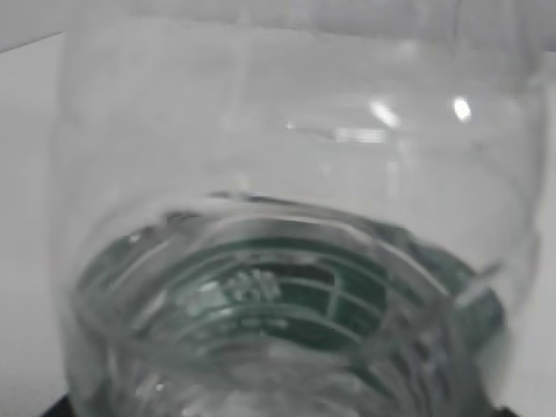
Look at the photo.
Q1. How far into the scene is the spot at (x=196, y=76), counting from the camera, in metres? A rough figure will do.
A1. 0.42 m

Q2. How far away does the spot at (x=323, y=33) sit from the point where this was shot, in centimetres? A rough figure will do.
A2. 50 cm

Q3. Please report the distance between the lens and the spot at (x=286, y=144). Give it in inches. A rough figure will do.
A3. 14 in

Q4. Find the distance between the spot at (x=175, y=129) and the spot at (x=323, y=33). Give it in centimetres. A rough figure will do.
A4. 21 cm

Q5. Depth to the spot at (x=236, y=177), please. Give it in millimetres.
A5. 311 mm

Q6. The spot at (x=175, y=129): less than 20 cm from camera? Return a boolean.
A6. false

